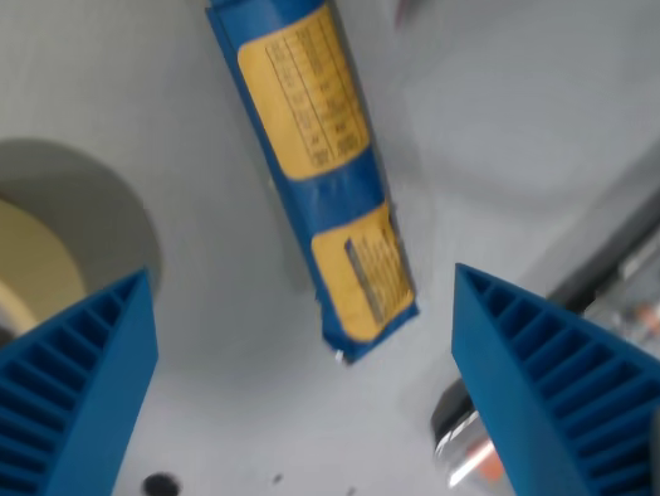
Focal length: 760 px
The point at (264, 71) is it farther from camera than the point at (120, 268)? (Y/N)
N.
Could you estimate how far the point at (640, 304) is from the camera? No need to be exact. Say it as you would aloud.
Three hundred six millimetres.
the camera and the point at (594, 254) less than 600 millimetres apart? (Y/N)
Y.
Tell me the distance between the point at (120, 268) and the point at (264, 71). No need to be exact. Say it as you would aloud.
One hundred eight millimetres.
Which is at less depth: the point at (635, 91) or the point at (370, 414)?
The point at (635, 91).
Distance, the point at (370, 414) to the point at (640, 304)? No need to be exact. Say it as you would aloud.
One hundred twenty-two millimetres.
Give the 3D distance separating the point at (610, 200) and the point at (594, 254). No need to be exact. Say it as you would aloud.
Twenty-three millimetres.
I'd like the distance from the camera to the point at (610, 200). No need to be exact. Say it as you would aloud.
Three hundred five millimetres.
